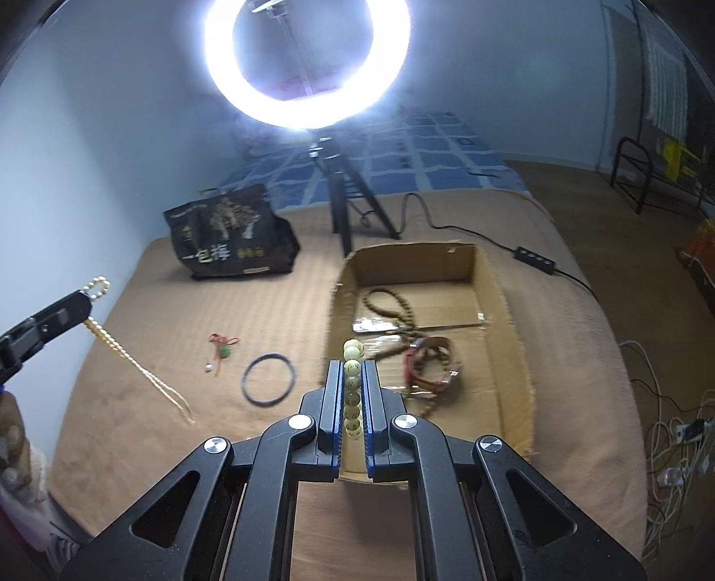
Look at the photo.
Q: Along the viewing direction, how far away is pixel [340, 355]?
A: 10.9 in
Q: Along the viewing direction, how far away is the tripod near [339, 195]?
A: 14.1 in
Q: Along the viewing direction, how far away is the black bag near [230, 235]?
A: 16.4 in
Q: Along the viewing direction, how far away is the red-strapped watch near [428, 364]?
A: 11.1 in
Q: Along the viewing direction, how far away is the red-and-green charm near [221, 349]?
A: 13.9 in
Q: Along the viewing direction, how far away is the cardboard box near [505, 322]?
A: 9.6 in
